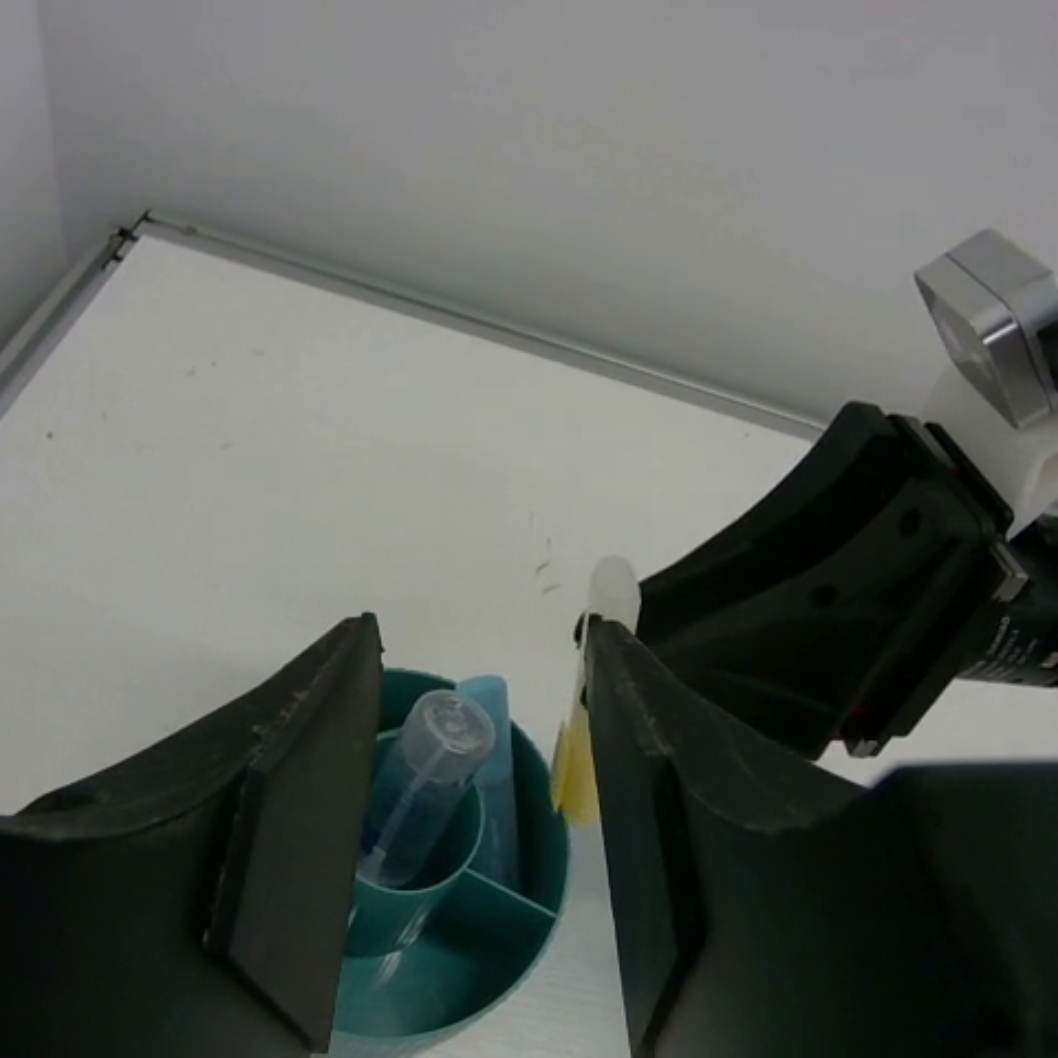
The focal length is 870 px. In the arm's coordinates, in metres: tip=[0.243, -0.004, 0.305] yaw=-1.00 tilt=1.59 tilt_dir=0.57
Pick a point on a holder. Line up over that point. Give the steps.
Holder: pixel (470, 970)
Where the gripper would land: (302, 1022)
Error right in the image: about 0.068 m
Error up in the image: about 0.018 m
Image right, in the arm's axes = (cos(yaw), sin(yaw)) = (cos(-1.00), sin(-1.00)) = (0.540, -0.841)
Image up, in the arm's axes = (-sin(yaw), cos(yaw)) = (0.841, 0.540)
Move = error right * image right + error up * image up = 0.068 * (0.540, -0.841) + 0.018 * (0.841, 0.540) = (0.052, -0.047) m
Goal = tip + move = (0.243, -0.004) + (0.052, -0.047) = (0.295, -0.051) m
Distance to move = sqrt(0.052^2 + (-0.047)^2) = 0.070 m
Lined up already (within 0.02 m)? 0.070 >= 0.02, so no
